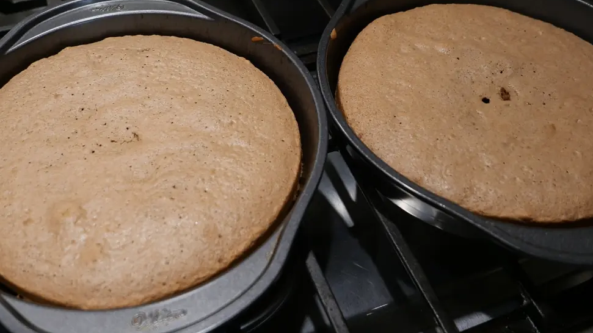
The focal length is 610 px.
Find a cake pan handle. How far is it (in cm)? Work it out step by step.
Position in the image: (101, 11)
Edges: (2, 39), (206, 9)
Apparent span = sqrt((206 - 2)^2 + (39 - 9)^2) = 206 px
Real span ≈ 14.3 cm
Depth = focal length * real span / apparent span = 610 * 14.3 / 206 = 42.3 cm
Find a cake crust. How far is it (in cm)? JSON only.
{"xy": [124, 170], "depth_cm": 35.2}
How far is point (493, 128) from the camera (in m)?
0.380
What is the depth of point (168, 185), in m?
0.346
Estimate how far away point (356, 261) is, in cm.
39.6
